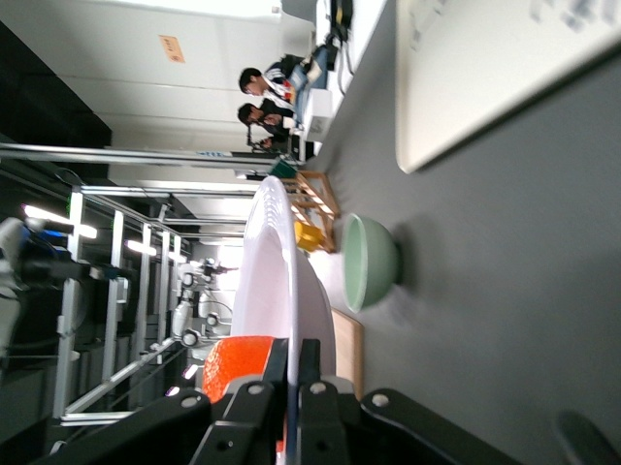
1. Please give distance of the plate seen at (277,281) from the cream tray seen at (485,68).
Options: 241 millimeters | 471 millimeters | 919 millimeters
241 millimeters
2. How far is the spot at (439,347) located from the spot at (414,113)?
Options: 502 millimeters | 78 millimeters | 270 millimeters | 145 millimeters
270 millimeters
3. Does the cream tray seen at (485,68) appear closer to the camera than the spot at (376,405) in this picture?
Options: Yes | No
No
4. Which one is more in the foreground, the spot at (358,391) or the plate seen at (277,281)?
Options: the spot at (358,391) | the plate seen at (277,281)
the plate seen at (277,281)
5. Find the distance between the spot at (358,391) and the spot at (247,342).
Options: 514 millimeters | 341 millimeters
514 millimeters
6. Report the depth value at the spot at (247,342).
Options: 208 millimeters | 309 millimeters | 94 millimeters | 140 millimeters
208 millimeters
